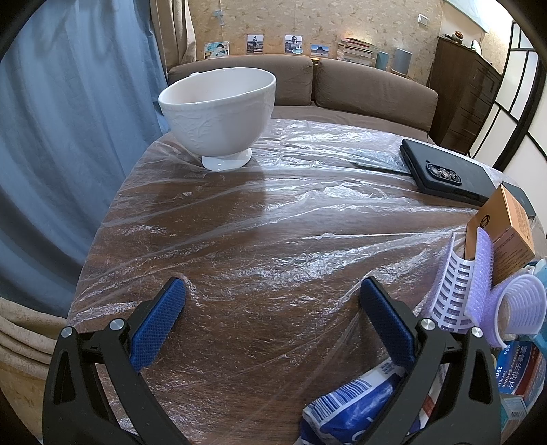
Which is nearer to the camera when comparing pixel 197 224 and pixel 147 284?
pixel 147 284

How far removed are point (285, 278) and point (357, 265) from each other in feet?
0.14

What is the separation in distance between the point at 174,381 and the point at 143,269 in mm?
71

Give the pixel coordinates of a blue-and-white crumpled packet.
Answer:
(349,407)

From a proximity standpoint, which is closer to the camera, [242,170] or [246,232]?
[246,232]

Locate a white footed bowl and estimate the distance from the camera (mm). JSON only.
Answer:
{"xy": [219, 113], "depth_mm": 104}

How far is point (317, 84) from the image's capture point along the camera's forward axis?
1.10 m

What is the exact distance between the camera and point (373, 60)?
3.310 feet

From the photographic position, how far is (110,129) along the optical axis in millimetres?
655

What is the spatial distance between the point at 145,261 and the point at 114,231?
0.147ft

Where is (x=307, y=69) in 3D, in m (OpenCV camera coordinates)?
(0.220, -0.929, 1.004)

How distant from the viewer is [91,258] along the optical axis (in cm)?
11.5

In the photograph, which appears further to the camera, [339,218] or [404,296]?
[339,218]

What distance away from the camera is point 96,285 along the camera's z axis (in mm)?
104

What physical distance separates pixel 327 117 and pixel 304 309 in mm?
1258

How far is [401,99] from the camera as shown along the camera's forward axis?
3.362 ft

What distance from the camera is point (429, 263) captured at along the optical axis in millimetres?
114

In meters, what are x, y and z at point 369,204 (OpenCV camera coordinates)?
(0.073, -0.014, 0.143)

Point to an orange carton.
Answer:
(506,240)

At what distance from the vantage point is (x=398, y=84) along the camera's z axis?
95.6cm

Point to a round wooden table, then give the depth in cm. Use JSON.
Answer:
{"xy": [239, 219], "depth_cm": 13.5}

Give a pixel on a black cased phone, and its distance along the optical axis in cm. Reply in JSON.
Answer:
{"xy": [444, 171], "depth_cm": 14.8}
